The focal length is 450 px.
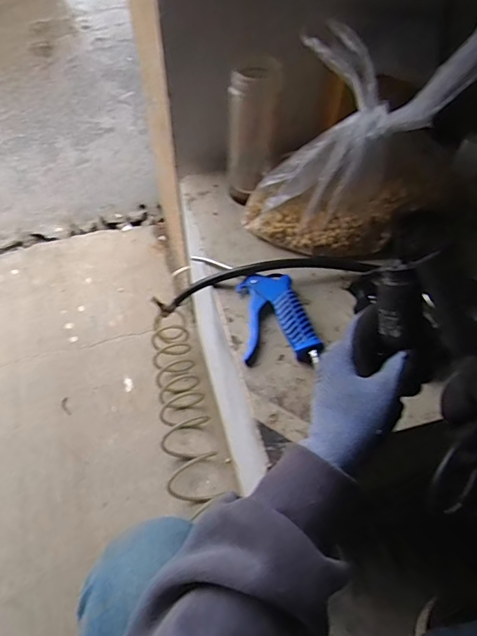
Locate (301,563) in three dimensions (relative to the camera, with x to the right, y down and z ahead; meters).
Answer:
(0.040, 0.159, 0.287)

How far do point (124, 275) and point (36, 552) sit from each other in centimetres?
62.6

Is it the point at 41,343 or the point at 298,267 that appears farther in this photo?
the point at 41,343

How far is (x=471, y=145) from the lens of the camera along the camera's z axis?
1.903ft

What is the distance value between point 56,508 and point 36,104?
1363 millimetres

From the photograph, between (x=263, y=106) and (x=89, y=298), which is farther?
(x=89, y=298)

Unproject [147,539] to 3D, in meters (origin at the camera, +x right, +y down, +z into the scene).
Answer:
(-0.081, 0.197, 0.394)

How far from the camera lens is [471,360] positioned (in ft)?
1.083

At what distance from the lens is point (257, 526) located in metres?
0.297

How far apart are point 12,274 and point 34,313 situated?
0.135 meters

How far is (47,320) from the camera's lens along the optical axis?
3.417 feet

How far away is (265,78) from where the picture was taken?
53.6cm

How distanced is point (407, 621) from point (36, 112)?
1.729m

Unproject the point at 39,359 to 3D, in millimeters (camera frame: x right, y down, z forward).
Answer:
(-438, 93, 990)

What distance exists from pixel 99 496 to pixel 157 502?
0.362 ft

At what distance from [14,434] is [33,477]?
104 millimetres

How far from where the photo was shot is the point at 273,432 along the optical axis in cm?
47.1

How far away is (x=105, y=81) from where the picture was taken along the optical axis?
5.355ft

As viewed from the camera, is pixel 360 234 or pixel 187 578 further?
pixel 360 234

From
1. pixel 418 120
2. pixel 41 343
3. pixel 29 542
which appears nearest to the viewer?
pixel 418 120

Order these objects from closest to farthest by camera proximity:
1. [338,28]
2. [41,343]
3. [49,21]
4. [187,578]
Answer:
1. [187,578]
2. [338,28]
3. [41,343]
4. [49,21]

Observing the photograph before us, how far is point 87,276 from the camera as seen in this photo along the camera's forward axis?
1.121m

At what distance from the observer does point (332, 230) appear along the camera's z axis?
58.7 centimetres
